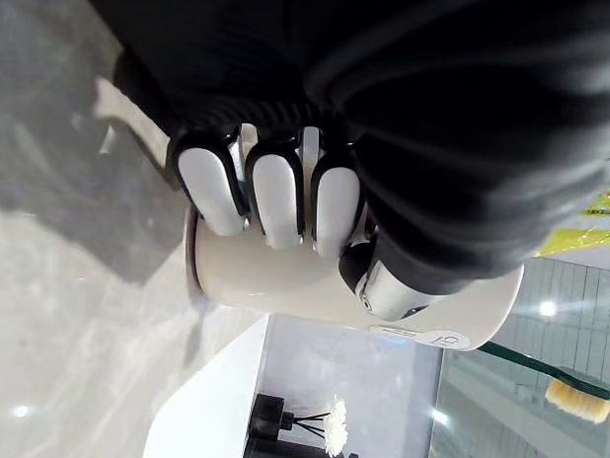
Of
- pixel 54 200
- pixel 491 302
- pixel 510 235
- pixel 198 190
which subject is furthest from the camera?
pixel 491 302

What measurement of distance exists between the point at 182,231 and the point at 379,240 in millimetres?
97

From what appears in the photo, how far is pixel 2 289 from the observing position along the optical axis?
6.7 cm

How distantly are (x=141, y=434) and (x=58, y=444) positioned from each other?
0.055 m

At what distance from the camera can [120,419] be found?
11.8 cm

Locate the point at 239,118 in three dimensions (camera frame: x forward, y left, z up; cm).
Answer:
(8.4, 1.8, 3.0)

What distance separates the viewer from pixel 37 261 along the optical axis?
75 millimetres

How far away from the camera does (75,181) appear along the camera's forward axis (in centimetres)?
8.1

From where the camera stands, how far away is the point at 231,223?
11.3 centimetres

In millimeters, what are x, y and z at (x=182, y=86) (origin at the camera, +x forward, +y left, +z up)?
(73, 29, 34)

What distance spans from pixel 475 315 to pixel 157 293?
138 mm

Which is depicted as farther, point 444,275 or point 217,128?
point 217,128

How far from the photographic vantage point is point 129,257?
107 millimetres

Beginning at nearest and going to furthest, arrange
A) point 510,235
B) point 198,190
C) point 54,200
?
point 510,235 → point 54,200 → point 198,190

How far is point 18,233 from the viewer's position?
0.069 metres

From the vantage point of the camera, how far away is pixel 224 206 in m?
0.106

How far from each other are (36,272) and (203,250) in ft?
0.230

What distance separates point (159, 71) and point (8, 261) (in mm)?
55

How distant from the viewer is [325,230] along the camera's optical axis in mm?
102

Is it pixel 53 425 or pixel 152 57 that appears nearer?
pixel 152 57

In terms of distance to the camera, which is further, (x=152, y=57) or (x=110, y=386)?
(x=110, y=386)

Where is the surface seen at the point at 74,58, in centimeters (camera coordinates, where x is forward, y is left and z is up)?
(7.4, 5.5, 4.1)

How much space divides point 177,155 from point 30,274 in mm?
47
